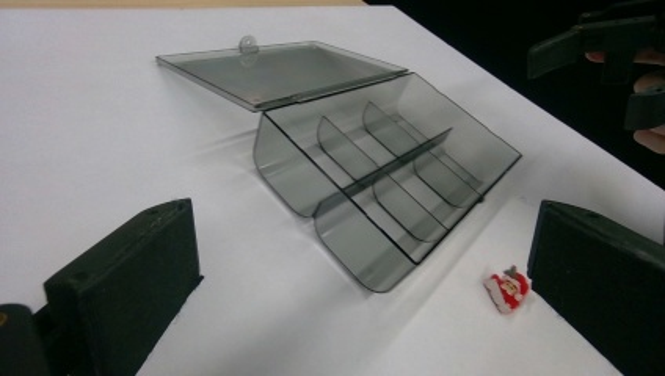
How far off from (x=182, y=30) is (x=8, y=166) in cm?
19.7

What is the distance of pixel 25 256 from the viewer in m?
0.149

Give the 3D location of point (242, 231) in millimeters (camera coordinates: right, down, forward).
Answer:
(-52, 25, 195)

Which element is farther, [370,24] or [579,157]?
[370,24]

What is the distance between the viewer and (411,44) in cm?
49.7

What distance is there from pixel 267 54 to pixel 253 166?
15.1 centimetres

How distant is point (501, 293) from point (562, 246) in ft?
0.550

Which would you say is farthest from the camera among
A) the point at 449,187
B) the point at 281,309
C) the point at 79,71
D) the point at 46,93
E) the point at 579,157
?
the point at 579,157

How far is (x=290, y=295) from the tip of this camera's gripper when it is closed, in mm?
89

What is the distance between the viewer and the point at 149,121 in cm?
22.5

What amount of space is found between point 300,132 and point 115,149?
11.7cm

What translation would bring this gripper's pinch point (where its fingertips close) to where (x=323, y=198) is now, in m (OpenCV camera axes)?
(-0.015, -0.002, 0.077)

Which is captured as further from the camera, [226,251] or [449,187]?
[449,187]

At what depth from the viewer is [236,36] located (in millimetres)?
338

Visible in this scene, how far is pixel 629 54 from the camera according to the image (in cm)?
25.6

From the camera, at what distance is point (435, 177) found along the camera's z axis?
0.291 meters

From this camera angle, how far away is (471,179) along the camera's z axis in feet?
1.015

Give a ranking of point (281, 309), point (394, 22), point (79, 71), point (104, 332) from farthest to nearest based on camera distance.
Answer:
point (394, 22)
point (79, 71)
point (281, 309)
point (104, 332)

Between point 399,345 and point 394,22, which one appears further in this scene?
point 394,22

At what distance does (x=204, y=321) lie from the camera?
0.157 meters

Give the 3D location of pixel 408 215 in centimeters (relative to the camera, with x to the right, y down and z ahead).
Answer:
(5.6, 2.0, 25.0)

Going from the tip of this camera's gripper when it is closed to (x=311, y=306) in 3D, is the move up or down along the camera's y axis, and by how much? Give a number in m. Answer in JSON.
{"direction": "down", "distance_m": 0.055}

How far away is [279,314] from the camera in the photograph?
0.563ft

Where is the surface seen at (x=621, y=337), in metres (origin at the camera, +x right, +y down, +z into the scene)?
(0.052, 0.027, 0.061)

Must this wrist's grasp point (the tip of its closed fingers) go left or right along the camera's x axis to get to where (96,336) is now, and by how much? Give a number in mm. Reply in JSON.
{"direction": "left", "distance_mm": 47}

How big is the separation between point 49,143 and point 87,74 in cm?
7.1

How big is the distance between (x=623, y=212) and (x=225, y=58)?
1.483 ft
